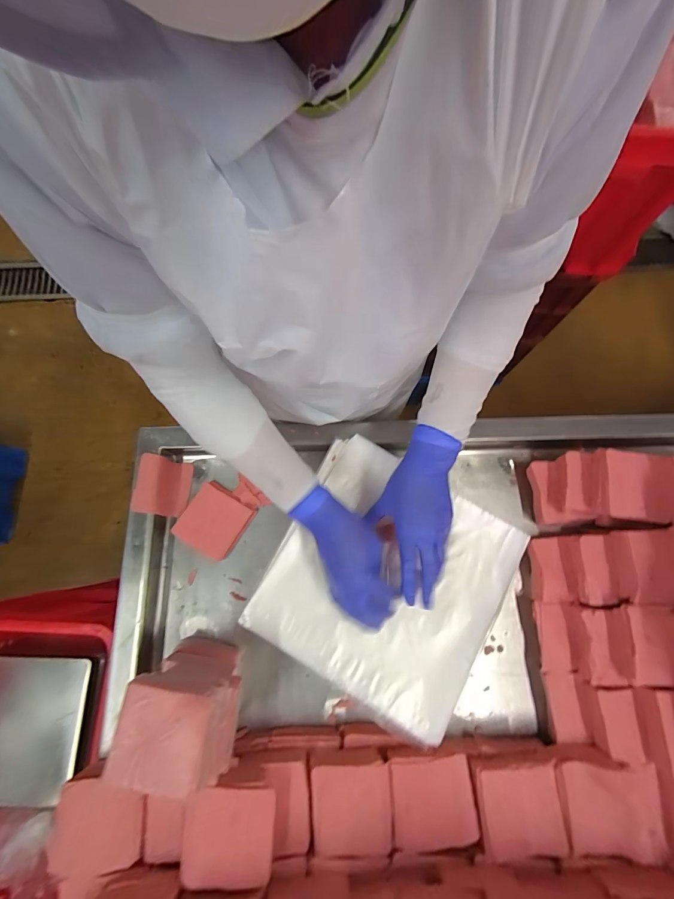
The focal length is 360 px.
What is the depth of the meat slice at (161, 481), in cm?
54.5
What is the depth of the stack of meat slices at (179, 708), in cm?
41.4
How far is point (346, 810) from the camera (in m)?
0.420
